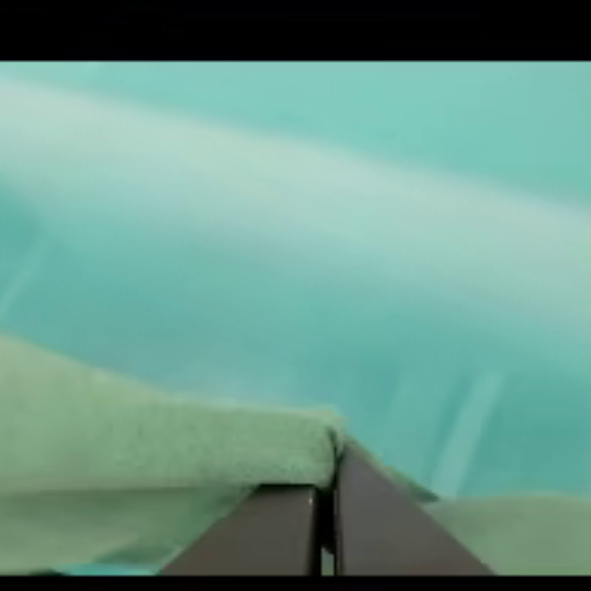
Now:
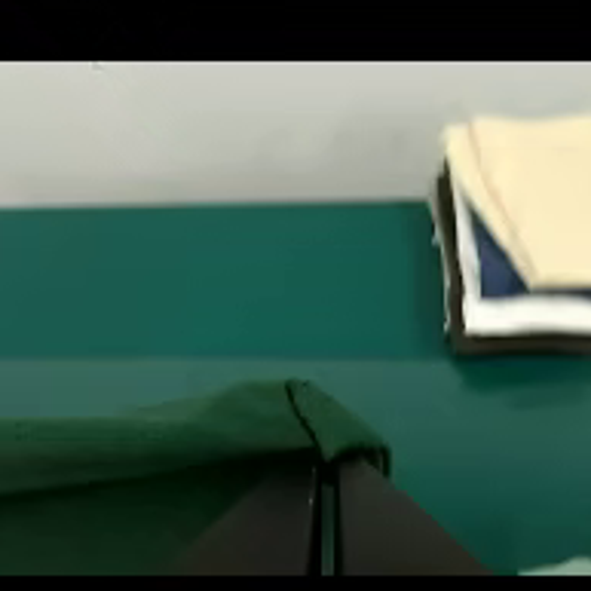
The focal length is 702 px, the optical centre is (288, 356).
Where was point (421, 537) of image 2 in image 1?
on the gripper
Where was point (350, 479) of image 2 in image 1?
on the gripper
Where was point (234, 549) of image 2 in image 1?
on the gripper
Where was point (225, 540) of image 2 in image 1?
on the gripper
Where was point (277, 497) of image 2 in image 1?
on the gripper
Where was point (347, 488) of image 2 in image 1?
on the gripper
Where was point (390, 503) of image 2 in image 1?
on the gripper
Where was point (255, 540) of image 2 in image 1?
on the gripper
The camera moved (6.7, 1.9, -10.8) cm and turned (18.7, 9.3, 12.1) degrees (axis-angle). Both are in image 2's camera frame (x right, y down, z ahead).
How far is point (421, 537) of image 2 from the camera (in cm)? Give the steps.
Match in image 1: it moves with the camera, so can't triangulate
Estimated depth ≈ 11.4 cm
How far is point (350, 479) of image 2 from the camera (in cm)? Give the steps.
Match in image 1: it moves with the camera, so can't triangulate
Estimated depth ≈ 14.1 cm
